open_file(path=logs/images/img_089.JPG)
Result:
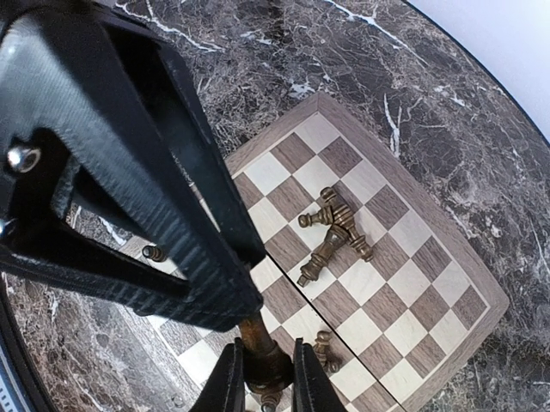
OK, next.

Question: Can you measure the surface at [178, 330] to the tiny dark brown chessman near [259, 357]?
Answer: about 0.175 meters

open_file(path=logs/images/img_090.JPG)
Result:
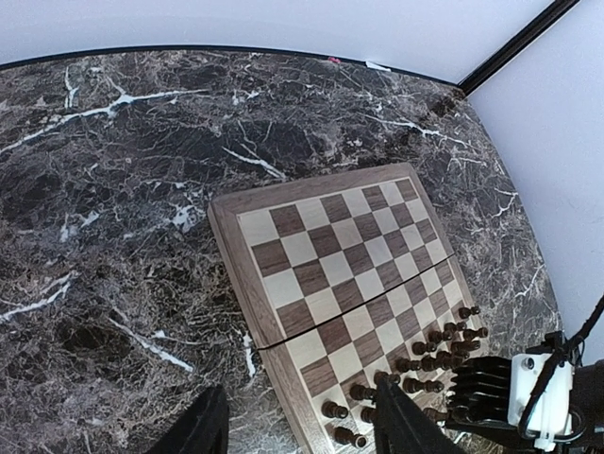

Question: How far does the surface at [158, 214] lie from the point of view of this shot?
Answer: about 0.290 meters

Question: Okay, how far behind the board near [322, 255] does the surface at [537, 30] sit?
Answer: about 0.194 meters

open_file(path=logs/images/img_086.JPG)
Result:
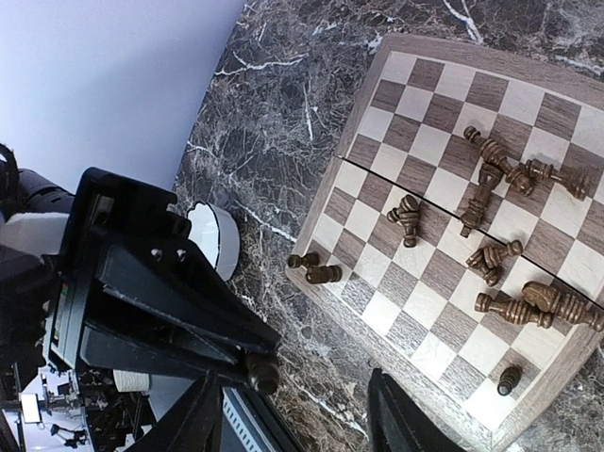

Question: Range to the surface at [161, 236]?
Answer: about 0.154 meters

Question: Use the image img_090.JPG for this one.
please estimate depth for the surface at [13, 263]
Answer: about 0.214 meters

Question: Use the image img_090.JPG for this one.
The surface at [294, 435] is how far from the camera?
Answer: about 0.263 meters

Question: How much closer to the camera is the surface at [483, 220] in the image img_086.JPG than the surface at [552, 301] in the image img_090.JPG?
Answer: 0.339 meters

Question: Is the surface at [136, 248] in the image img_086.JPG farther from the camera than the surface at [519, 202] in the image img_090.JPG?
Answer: no

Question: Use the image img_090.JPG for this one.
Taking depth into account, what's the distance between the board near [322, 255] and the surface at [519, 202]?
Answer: about 0.573 meters

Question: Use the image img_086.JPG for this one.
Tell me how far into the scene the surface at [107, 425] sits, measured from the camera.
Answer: about 2.568 meters

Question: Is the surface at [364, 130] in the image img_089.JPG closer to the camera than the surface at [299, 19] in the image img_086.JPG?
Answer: yes

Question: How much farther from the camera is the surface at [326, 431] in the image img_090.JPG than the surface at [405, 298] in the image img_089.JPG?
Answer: 0.033 meters

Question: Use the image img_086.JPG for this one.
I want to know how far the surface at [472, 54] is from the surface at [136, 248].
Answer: about 0.281 meters

